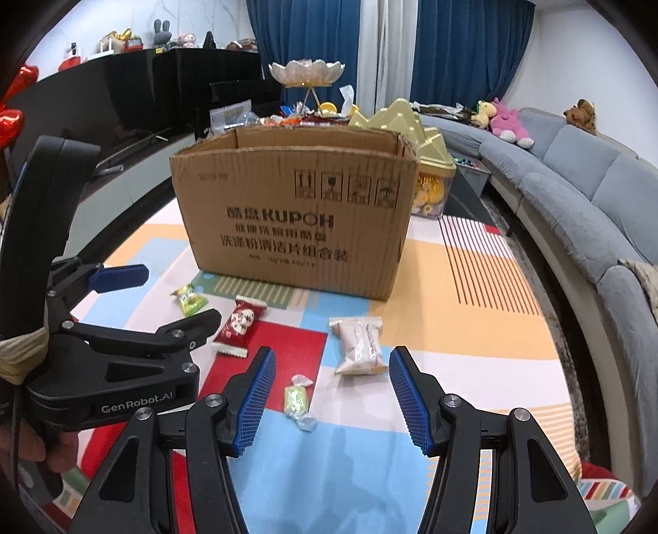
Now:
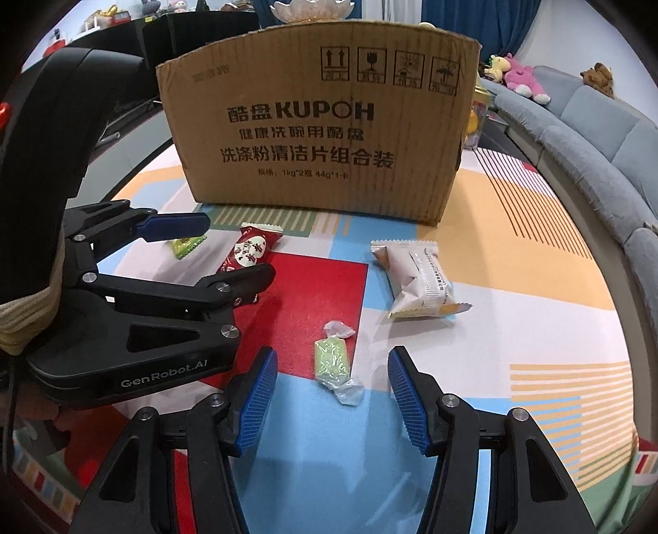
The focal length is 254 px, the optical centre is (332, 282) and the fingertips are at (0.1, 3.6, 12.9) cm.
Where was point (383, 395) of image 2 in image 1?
[330, 426]
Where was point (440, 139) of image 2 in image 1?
[384, 241]
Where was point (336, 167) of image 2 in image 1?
[306, 259]
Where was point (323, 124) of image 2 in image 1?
[296, 228]
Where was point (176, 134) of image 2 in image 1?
[185, 216]
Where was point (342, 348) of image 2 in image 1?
[303, 393]
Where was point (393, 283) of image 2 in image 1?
[342, 349]
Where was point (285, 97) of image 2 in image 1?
[269, 206]
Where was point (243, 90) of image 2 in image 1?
[238, 195]
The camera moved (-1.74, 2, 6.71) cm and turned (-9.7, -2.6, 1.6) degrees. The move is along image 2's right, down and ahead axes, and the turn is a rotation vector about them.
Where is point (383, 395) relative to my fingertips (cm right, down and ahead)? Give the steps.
In image 1: (330, 426)
Lens distortion: too large to triangulate
Depth: about 12.3 cm
Right of the camera: about 2.7 cm
Down from the camera: about 5.9 cm
From the fingertips = (right, down, depth) - fingertips = (2.7, 5.9, 12.3) - (0.1, 3.6, 12.9) = (2.6, 2.3, -0.6) cm
Between the fingers? no
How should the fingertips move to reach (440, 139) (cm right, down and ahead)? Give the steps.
In image 1: (384, 241)
Lens distortion: too large to triangulate
Depth: about 13.4 cm
Right of the camera: about 6.9 cm
Down from the camera: about -9.2 cm
From the fingertips = (right, down, depth) - fingertips = (6.9, -9.2, 13.4) - (0.1, 3.6, 12.9) = (6.8, -12.8, 0.5) cm
Between the fingers? no
